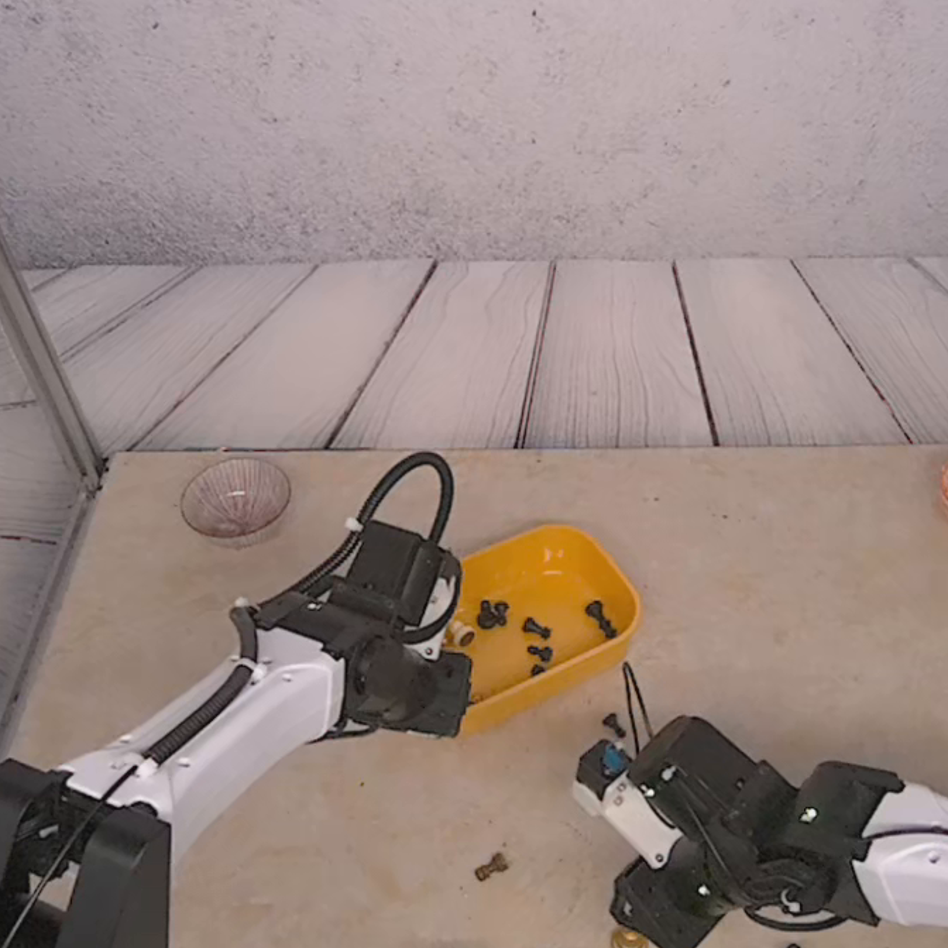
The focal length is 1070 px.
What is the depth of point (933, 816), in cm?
57.1
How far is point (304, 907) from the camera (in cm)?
89.7
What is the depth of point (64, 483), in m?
1.246
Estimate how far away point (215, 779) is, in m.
0.537
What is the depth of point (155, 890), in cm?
47.2
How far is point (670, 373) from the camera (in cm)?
119.1
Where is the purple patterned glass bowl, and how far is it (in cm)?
(234, 497), 116.7 cm
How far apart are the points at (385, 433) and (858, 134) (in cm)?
60.1
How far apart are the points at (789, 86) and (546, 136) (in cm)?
22.1
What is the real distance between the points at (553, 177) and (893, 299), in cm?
38.6
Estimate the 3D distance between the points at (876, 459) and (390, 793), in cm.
67.8
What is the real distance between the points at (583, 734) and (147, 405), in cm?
62.9
